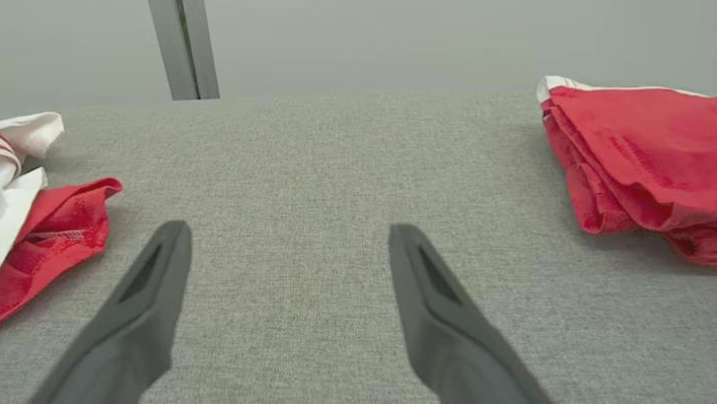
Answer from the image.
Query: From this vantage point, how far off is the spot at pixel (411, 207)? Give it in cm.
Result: about 29.1 cm
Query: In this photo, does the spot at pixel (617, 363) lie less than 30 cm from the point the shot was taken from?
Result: yes
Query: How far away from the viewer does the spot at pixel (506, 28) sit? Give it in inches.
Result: about 29.0 in
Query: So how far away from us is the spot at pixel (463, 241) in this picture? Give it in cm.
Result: about 27.1 cm
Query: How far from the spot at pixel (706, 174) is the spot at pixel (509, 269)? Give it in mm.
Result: about 95 mm
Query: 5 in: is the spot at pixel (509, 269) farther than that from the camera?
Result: yes
